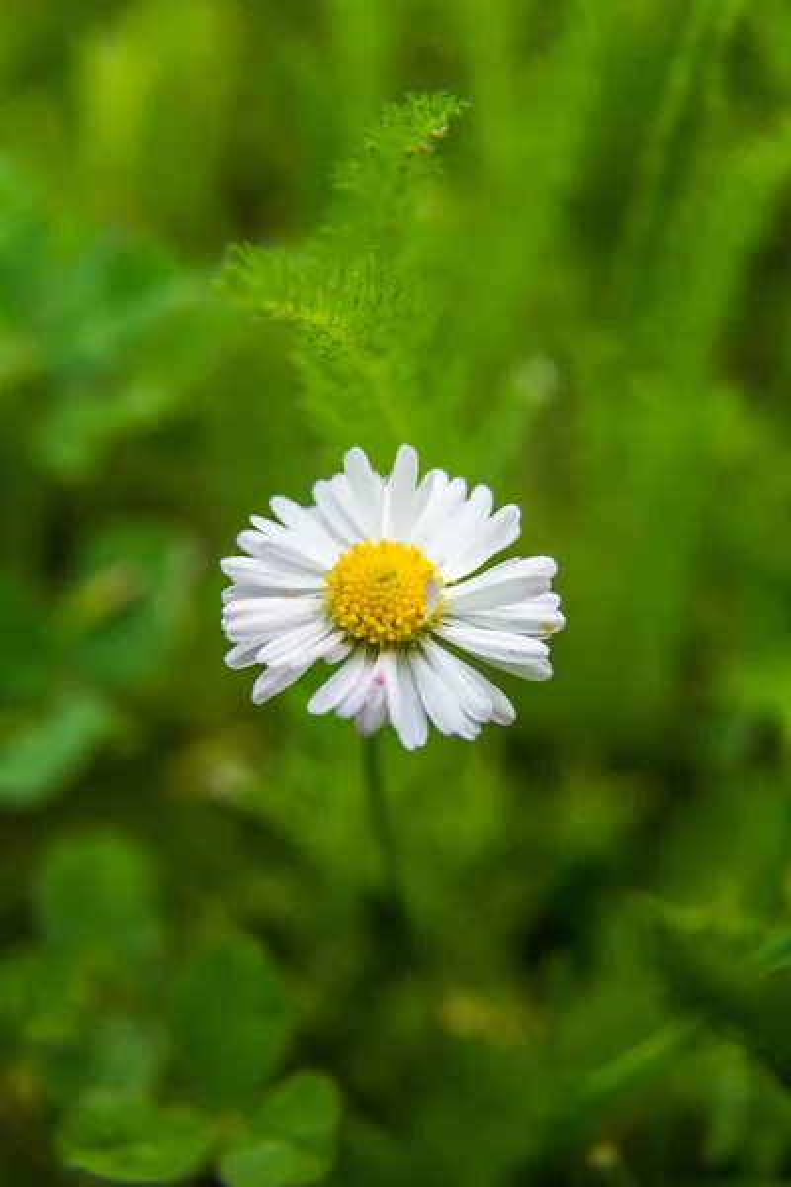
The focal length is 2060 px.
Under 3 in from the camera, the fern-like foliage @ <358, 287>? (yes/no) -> No
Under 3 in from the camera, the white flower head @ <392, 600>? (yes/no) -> No
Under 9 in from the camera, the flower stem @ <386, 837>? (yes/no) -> Yes
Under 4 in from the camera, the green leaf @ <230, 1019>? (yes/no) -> No
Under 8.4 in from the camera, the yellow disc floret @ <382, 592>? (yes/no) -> Yes
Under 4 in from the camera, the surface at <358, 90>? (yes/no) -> No
